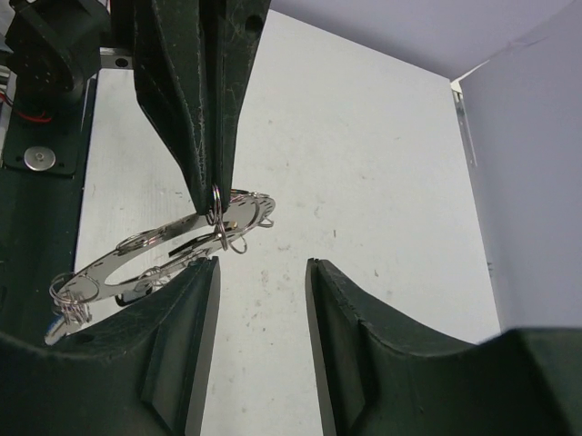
For this image, determine the depth of the spot at [239, 272].
I'd say 19.7 in.
How far is the spot at [537, 283] from me, looking through this camera?
Roughly 28.6 in from the viewpoint.
What is the depth value of the spot at [102, 71]?
19.1 in.
Measure the spot at [401, 328] to the spot at [109, 187], straight line.
I get 17.2 in.
Taking the spot at [401, 328] as the reference, how far behind it is the spot at [67, 109] in depth?
About 13.9 in further away.
How distant is the spot at [528, 203] from the spot at [537, 283]?
Approximately 5.8 in.
Relative to the camera, is the spot at [109, 187] farther off than the spot at [528, 203]? Yes or no?
no
Judging from the image, how far is the spot at [239, 272] from the spot at [102, 71]?
That's roughly 12.1 in.
